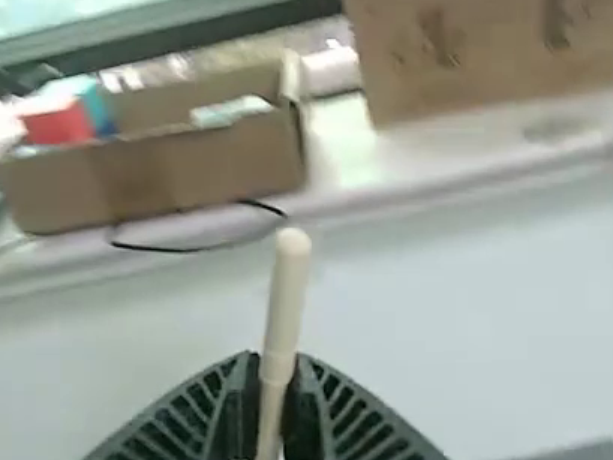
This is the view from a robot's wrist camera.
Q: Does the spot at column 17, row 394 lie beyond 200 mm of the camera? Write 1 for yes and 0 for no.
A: 1
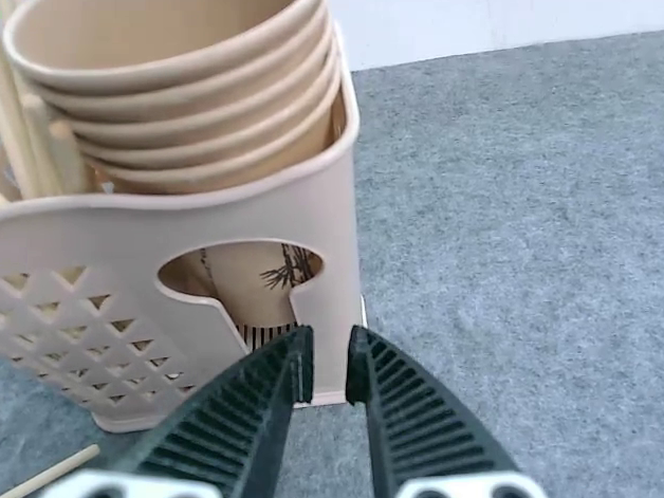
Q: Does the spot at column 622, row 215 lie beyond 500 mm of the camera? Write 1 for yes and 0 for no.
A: 0
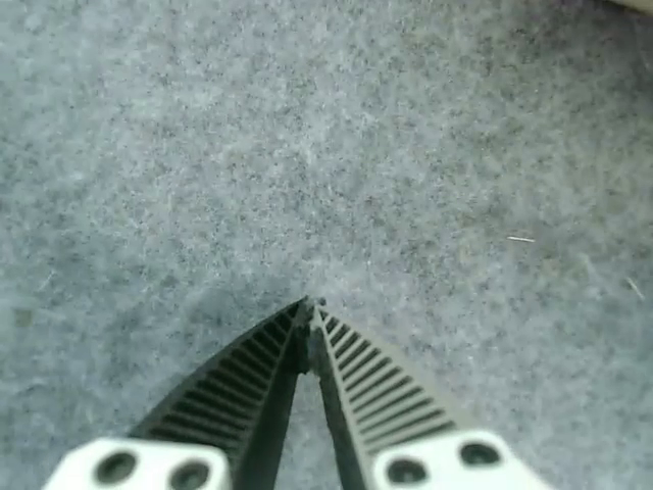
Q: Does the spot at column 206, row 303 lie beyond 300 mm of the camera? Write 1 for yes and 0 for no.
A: 0
